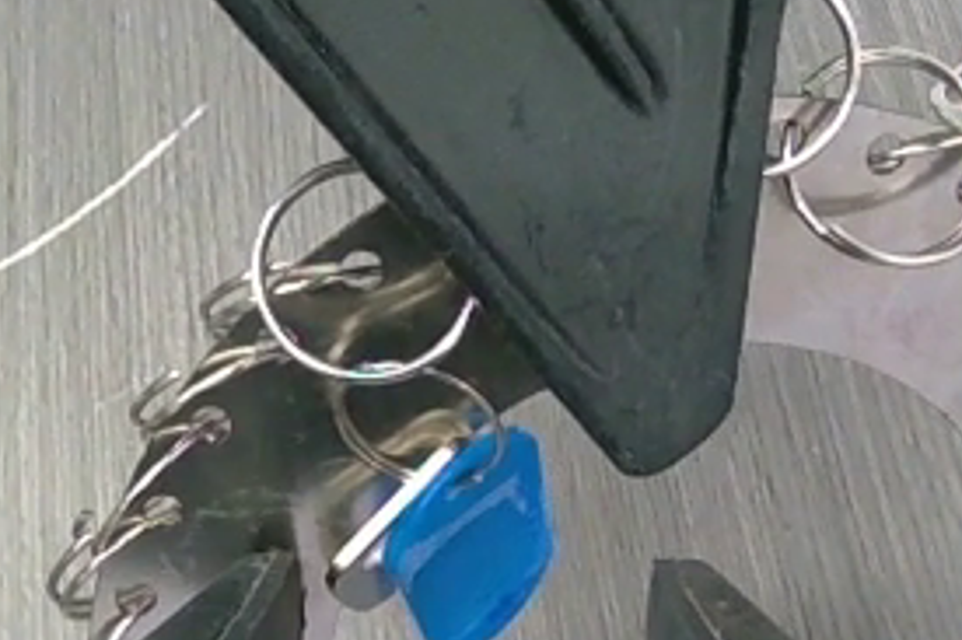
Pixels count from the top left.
- Tell me the distance from the viewpoint to the blue-tagged key at (467, 547).
- 14 cm
- Planning a pinch grasp on the blue-tagged key at (467, 547): how wide is it?
- 2 cm
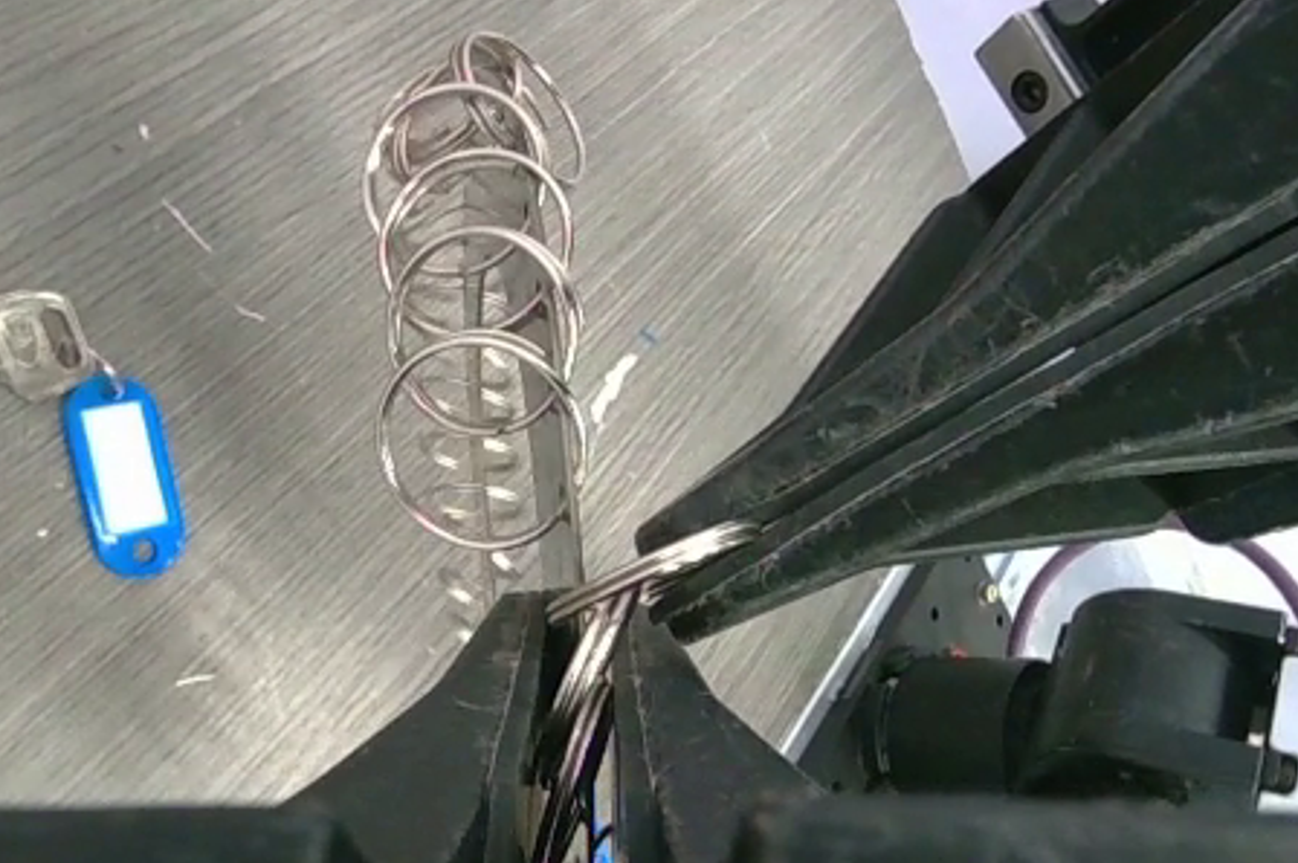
- Tell me the distance from the viewpoint to the blue-tagged key at (131, 514).
- 27 cm
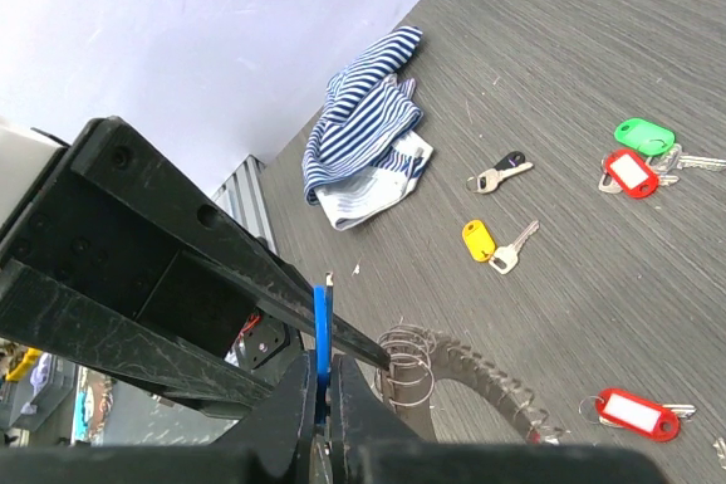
- Tell me the distance from the viewpoint to the yellow-tagged key at (477, 238).
- 45 cm
